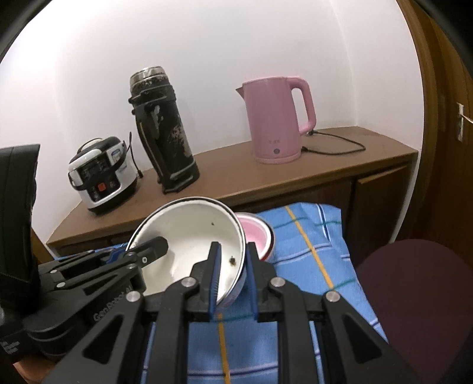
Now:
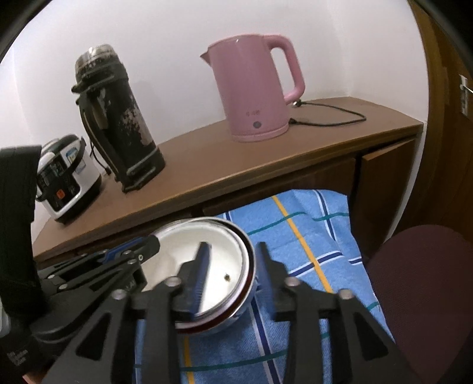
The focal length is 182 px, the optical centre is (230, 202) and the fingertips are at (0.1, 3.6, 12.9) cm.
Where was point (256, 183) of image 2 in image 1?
[273, 196]
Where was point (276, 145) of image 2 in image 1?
[290, 168]
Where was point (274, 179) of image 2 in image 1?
[287, 194]
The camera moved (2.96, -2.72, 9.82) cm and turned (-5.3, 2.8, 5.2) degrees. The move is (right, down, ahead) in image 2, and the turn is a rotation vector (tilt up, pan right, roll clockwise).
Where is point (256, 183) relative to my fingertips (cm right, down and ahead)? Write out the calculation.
Same point in image 1: (273, 196)
Lens distortion: small
Corrected for the turn = (273, 196) rotated by (5.3, -2.8, -5.2) degrees = (263, 176)
Shift in x = 263 − 256 = 7 px, too small to triangulate
Depth by eye ≈ 29.5 cm
Right of the camera = (x − centre x) × depth / focal length = (256 − 230) × 29.5 / 182 = 4.2 cm
Down from the camera = (y − centre y) × depth / focal length = (183 − 202) × 29.5 / 182 = -3.1 cm
Offset = (right, down, depth) − fingertips = (4.2, -3.1, 29.5) − (0.1, 3.6, 12.9) = (4.1, -6.7, 16.6) cm
Between the fingers? no
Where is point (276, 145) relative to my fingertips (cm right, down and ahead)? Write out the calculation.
Same point in image 1: (290, 168)
Lens distortion: small
Corrected for the turn = (290, 168) rotated by (5.3, -2.8, -5.2) degrees = (277, 146)
Shift in x = 277 − 276 = 1 px, too small to triangulate
Depth by eye ≈ 31.9 cm
Right of the camera ≈ 8.4 cm
Down from the camera ≈ -10.6 cm
Offset = (right, down, depth) − fingertips = (8.4, -10.6, 31.9) − (0.1, 3.6, 12.9) = (8.3, -14.2, 19.0) cm
Between the fingers? no
